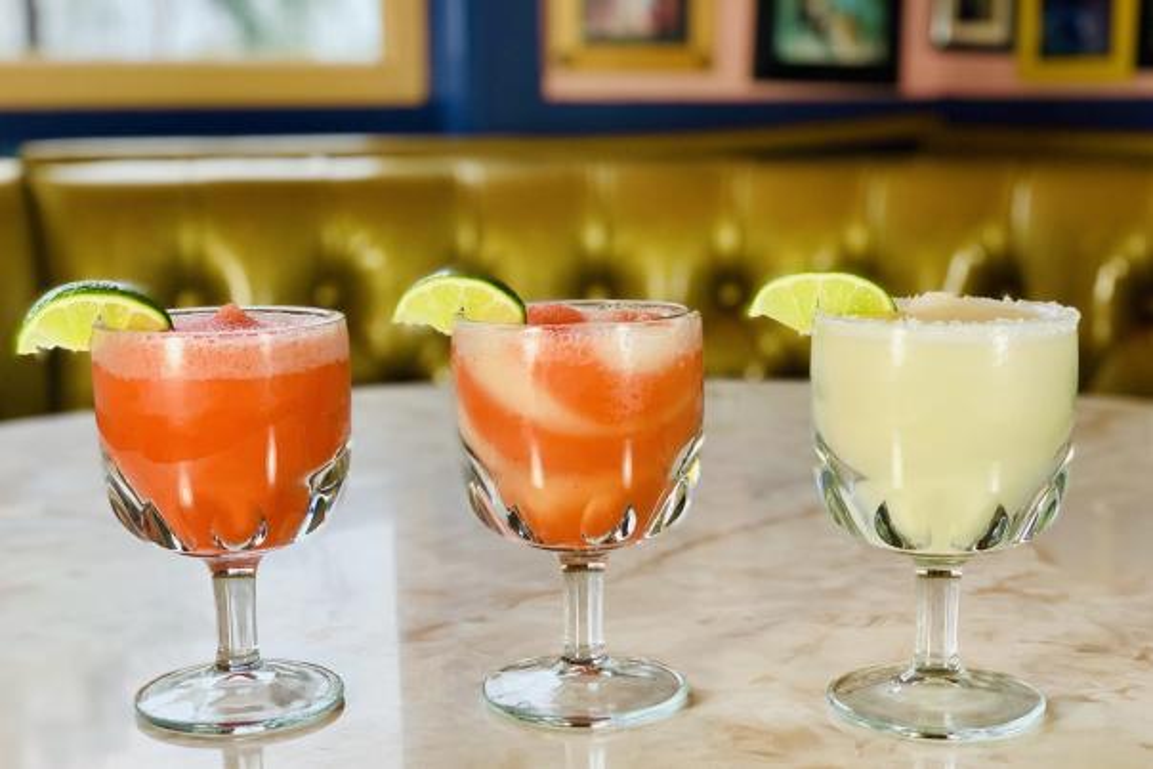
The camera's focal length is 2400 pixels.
How much distance separates the camera from the glass foot near [936, 703] (centimetres)? Tell me briefly. Approximately 82.8 cm.
How far is the salted rim near [953, 329] from me, looking through this camera (centimetres)? Tell me briefly. Depth: 82.5 cm.
How far away does the lime peel near [84, 313] sit from the point where this was shot (centimetres)? Tell me briefly. About 86.2 cm from the camera.
what is distance of the glass stem near [585, 609] to the camera
(Unit: centimetres) Tell me briefly. Estimated at 87.4 cm.
Estimate, in the real 3D scene, the distance from the stemmed glass near [942, 481] to the salted rim near [953, 329]. (Unit: centimetres) Tell me briefly. 5.4 cm or so.
